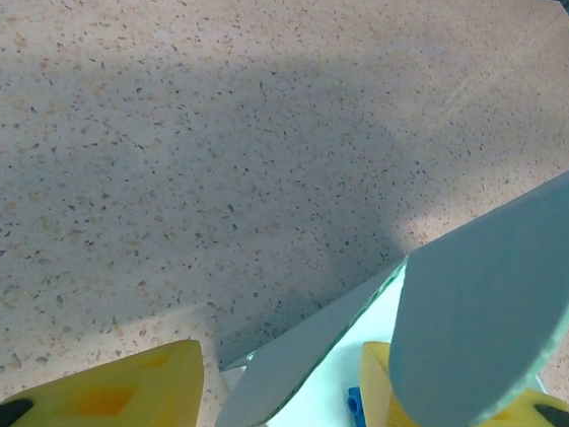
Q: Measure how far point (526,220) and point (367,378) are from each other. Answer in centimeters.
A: Somewhere around 4.7 centimeters.
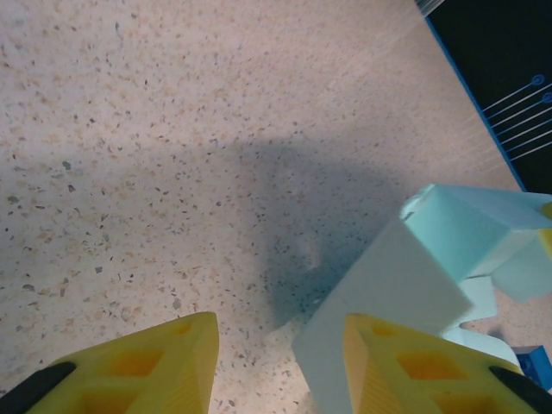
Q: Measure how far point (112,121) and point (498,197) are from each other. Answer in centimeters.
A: Somewhere around 20.5 centimeters.
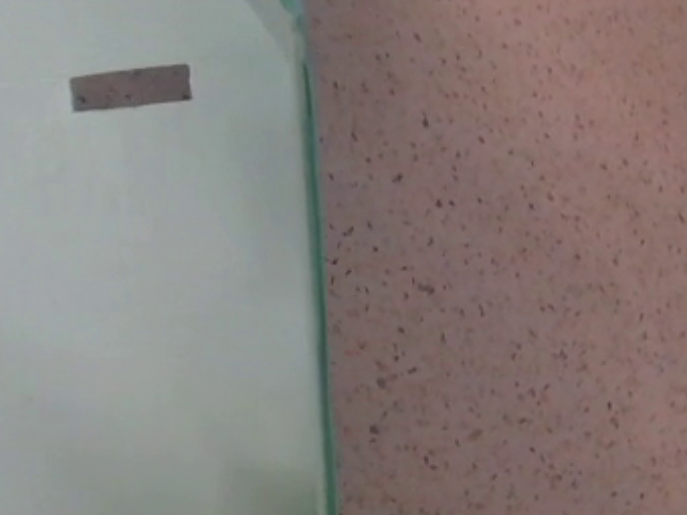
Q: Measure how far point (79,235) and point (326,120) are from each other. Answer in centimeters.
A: Somewhere around 20.0 centimeters.
